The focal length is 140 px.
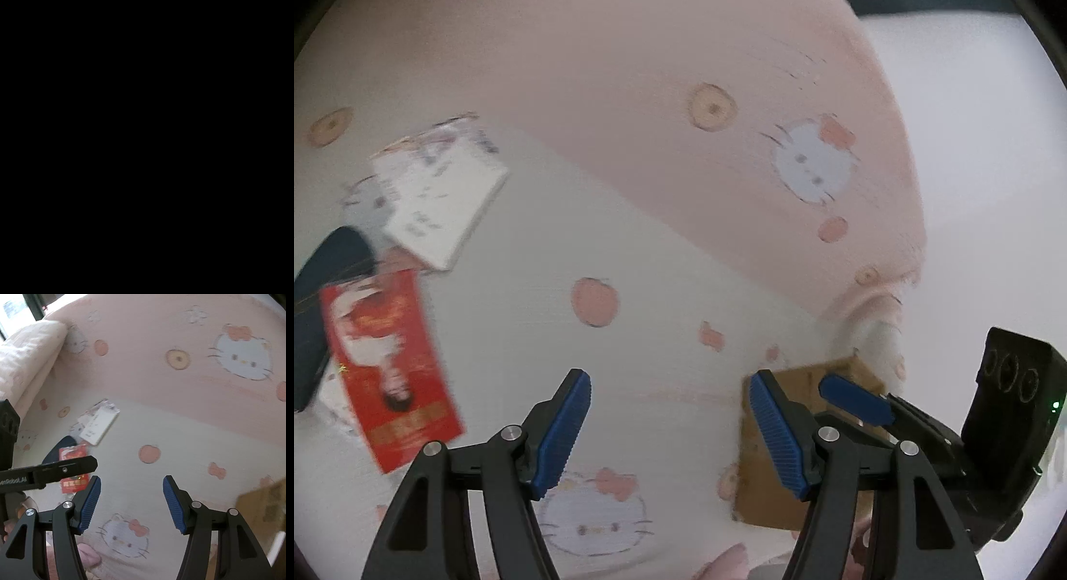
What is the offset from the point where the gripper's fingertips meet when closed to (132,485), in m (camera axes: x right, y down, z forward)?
(-0.015, 0.076, 0.190)

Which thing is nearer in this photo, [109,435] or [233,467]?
[233,467]

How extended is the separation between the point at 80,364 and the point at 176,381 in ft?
1.245

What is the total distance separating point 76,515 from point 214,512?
0.091 m

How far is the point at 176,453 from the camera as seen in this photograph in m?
0.344

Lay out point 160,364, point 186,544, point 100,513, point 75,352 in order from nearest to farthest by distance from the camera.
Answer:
point 186,544, point 100,513, point 160,364, point 75,352

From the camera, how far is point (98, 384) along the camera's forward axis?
48.2 centimetres

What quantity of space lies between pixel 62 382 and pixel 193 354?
553mm

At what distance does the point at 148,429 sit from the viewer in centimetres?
39.1

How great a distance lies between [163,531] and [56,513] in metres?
0.272

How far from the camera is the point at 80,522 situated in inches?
2.47

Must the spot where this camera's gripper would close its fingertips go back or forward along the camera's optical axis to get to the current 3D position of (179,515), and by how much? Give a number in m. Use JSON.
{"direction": "back", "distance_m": 0.050}

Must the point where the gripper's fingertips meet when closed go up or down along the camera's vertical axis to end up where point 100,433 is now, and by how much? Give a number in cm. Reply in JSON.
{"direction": "up", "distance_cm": 5.4}

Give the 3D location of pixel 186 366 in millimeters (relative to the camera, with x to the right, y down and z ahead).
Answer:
(122, -194, 325)

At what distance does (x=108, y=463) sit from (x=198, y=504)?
305 mm

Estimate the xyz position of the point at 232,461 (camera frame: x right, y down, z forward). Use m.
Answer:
(0.243, 0.062, 0.309)

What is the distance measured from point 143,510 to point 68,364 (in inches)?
24.15

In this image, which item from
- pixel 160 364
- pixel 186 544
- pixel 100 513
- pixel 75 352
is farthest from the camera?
pixel 75 352

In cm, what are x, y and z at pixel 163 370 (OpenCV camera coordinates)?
(6.3, -19.3, 35.9)

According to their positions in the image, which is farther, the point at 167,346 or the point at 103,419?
the point at 103,419

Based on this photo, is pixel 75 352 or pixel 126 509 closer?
pixel 126 509

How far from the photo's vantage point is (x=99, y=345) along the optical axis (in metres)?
0.369

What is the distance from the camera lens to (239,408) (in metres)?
0.320

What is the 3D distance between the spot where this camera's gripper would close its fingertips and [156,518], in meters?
0.206

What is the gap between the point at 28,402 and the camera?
351 mm

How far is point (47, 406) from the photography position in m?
0.498

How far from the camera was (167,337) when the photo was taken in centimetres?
28.6
